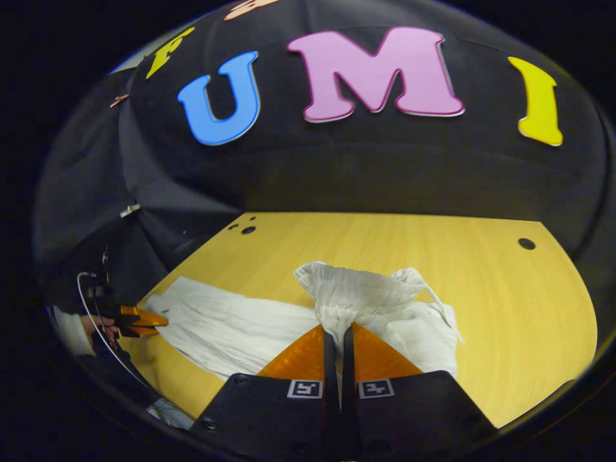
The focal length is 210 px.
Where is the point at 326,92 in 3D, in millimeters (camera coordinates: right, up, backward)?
(29, 378, -389)

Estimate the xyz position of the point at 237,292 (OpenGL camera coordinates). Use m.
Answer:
(-0.163, -0.153, -0.425)

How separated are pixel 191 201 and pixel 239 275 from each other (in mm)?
550

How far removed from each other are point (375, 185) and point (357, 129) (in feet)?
0.615

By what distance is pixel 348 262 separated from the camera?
0.442 metres

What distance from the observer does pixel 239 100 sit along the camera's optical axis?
44.6 centimetres

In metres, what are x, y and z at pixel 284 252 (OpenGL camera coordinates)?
(-0.062, -0.064, -0.535)

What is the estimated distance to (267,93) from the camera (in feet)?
1.390

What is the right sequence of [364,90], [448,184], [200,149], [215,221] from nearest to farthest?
[364,90], [448,184], [200,149], [215,221]

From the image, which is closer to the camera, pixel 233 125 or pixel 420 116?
pixel 420 116

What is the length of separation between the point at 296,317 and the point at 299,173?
0.454 metres

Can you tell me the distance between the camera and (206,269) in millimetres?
542

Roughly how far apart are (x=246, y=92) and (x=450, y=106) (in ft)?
1.717

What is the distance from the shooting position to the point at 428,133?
1.259 ft

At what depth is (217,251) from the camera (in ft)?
2.047

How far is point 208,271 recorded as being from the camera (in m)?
0.529

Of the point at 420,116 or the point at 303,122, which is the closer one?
the point at 420,116

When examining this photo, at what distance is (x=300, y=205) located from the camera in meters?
0.684

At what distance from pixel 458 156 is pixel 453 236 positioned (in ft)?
0.792

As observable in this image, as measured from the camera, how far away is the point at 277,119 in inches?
18.90

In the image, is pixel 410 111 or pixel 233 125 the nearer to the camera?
pixel 410 111

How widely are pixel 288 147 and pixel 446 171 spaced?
444mm

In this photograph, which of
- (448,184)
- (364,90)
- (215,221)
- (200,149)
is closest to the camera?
(364,90)
